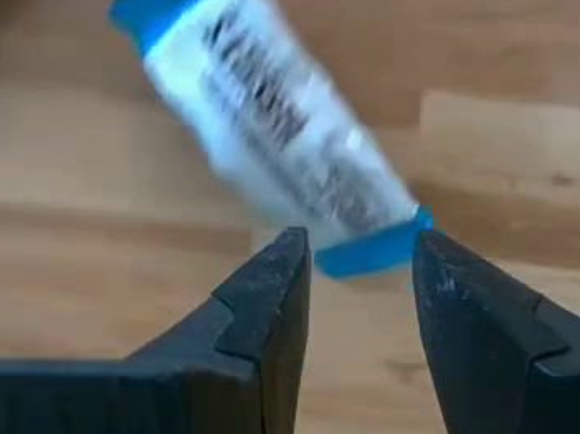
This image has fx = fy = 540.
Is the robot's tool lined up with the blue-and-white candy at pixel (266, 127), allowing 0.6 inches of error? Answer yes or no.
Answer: No
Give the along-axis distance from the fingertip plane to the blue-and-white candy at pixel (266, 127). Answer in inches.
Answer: About 0.8 inches
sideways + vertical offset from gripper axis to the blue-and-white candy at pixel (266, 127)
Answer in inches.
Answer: Left 0.8 inches / up 0.9 inches
